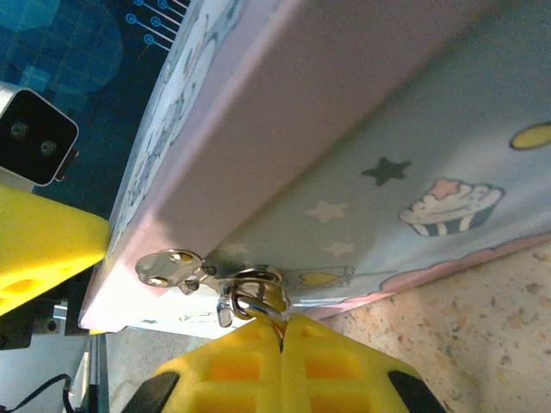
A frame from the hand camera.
closer to viewer pixel 397,183 vs pixel 264,325:
pixel 397,183
deeper object, pixel 127,372 vs pixel 196,210:
pixel 127,372
pixel 435,371 depth (from camera):
8.4 centimeters
depth reading for pixel 201,317:
11.5 centimeters
3D dist pixel 476,252 to pixel 435,371:
3.2 centimeters
camera depth of pixel 476,252:
7.6 centimeters
